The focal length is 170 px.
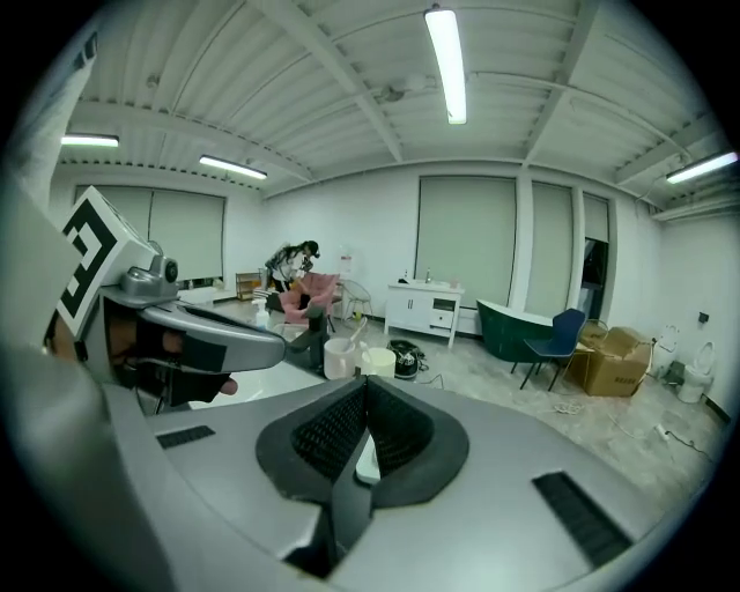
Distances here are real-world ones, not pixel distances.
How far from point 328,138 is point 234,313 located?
3519 mm

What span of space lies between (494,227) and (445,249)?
32.61 inches

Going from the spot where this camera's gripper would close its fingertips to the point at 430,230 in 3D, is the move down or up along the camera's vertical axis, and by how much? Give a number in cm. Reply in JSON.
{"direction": "up", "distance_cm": 102.5}

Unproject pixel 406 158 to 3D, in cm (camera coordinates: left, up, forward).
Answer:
(-56.4, 204.2, 228.4)

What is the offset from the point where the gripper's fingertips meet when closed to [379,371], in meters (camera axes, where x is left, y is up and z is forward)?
(-0.029, -0.127, 0.264)

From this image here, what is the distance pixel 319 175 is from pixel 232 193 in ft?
7.49

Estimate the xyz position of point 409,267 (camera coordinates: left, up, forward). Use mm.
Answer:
(-652, 387, 2783)

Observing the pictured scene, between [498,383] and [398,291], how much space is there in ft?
5.30

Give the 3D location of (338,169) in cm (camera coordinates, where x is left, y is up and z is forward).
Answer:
(58.6, 226.6, 283.0)

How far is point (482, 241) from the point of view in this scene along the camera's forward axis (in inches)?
91.55

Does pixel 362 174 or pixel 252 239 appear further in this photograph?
pixel 252 239

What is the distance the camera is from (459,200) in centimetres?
237.0

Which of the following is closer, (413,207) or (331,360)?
(331,360)

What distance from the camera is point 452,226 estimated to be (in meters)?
2.48

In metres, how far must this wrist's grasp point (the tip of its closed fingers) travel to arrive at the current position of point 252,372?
0.55

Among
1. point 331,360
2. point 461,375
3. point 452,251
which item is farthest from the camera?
point 452,251

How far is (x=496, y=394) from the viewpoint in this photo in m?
1.26

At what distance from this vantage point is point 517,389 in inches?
50.67

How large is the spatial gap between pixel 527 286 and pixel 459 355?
4.774ft

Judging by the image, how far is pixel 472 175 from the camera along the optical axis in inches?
86.05

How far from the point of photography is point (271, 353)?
11.7 centimetres

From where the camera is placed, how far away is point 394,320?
2447 millimetres

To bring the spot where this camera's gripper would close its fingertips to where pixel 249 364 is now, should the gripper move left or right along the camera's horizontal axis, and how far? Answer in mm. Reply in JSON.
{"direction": "left", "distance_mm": 78}

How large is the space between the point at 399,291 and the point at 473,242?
1.40 metres

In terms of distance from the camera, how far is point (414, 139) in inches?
77.32

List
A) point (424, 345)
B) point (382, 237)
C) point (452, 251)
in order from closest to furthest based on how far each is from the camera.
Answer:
point (424, 345) → point (452, 251) → point (382, 237)

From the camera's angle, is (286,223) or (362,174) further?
(286,223)
